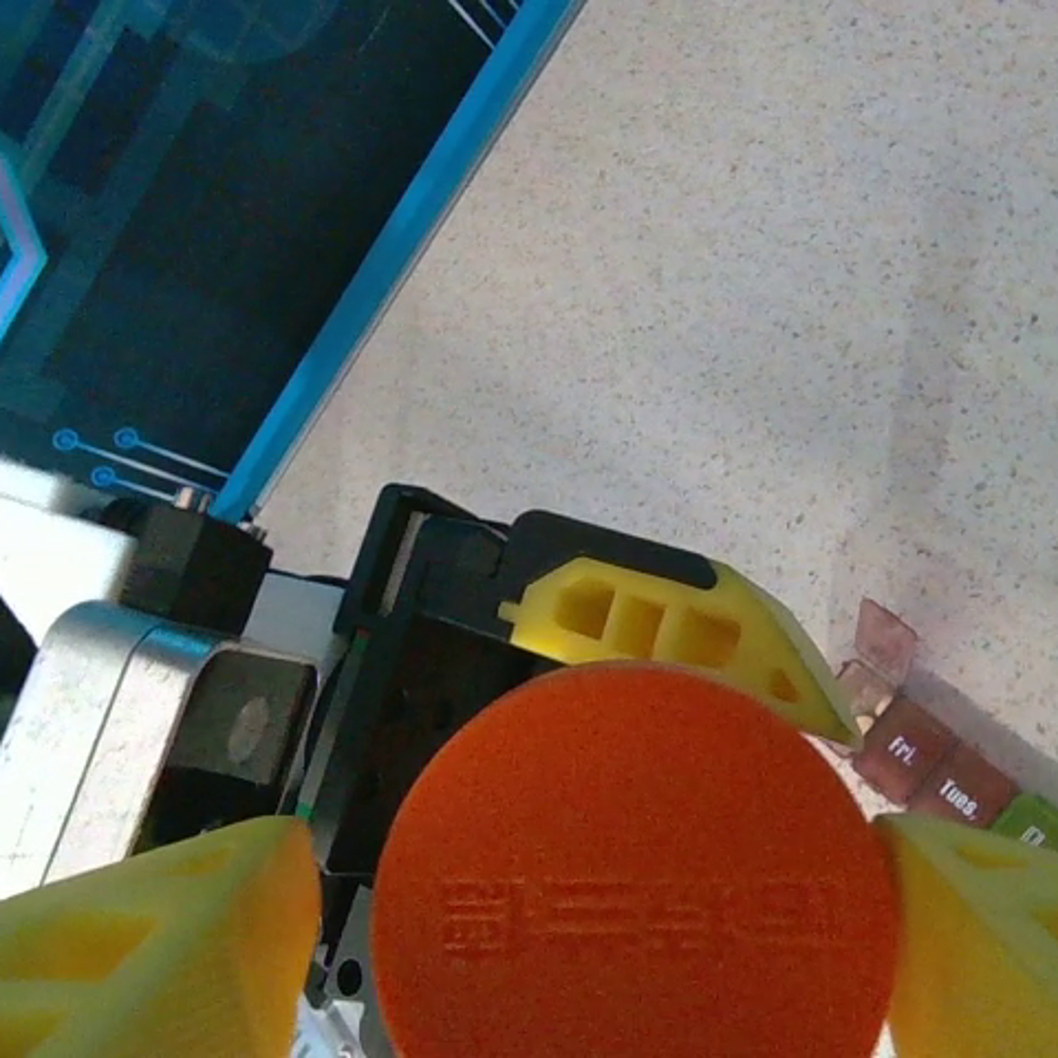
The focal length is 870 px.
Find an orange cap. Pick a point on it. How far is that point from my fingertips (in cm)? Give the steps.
Where the fingertips would meet: at (587, 858), depth ≈ 9.3 cm
Orange cap: at (631, 869), depth ≈ 8.0 cm
Ahead = object depth - fingertip depth = 8.0 - 9.3 = -1.3 cm
Right of the fingertips ≈ 0.4 cm
Down from the fingertips ≈ -0.4 cm
Distance = √(ahead² + right² + down²) = √((-1.3)² + 0.4² + (-0.4)²) = 1.4 cm
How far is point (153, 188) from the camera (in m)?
0.61
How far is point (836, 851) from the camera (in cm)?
8.0
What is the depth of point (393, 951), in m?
0.08
